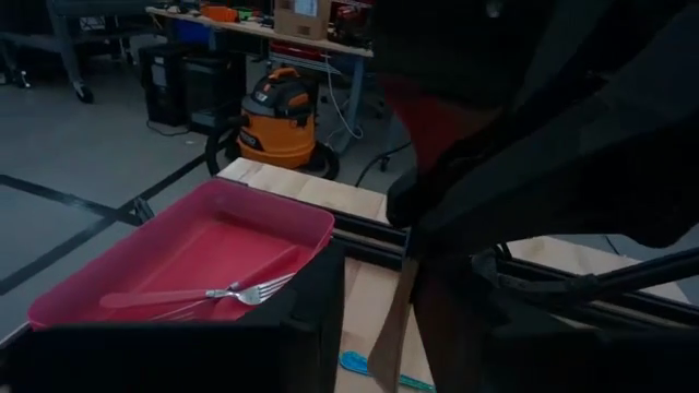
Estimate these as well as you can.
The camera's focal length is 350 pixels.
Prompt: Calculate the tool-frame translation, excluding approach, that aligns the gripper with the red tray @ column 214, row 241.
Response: 0.193 m to the left, then 0.156 m down

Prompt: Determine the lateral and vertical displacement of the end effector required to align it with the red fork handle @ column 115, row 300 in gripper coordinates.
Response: 0.253 m to the left, then 0.164 m down

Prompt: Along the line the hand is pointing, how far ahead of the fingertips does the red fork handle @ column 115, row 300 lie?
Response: 0.204 m

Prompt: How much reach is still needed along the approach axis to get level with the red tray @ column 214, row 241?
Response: 0.322 m

